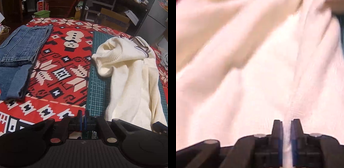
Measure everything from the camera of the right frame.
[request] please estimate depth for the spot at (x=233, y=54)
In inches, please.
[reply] The z-distance from the camera to the spot at (x=233, y=54) is 7.9 inches.
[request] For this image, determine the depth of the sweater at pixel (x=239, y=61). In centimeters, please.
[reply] The depth of the sweater at pixel (x=239, y=61) is 20.5 centimeters.
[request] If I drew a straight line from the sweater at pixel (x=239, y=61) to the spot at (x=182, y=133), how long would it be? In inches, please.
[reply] The straight-line distance between the sweater at pixel (x=239, y=61) and the spot at (x=182, y=133) is 3.3 inches.
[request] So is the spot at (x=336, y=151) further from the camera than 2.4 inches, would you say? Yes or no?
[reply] Yes.
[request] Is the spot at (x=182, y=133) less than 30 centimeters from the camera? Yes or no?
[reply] Yes.
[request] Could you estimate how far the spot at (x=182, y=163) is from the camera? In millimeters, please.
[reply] The spot at (x=182, y=163) appears at a camera distance of 77 millimeters.
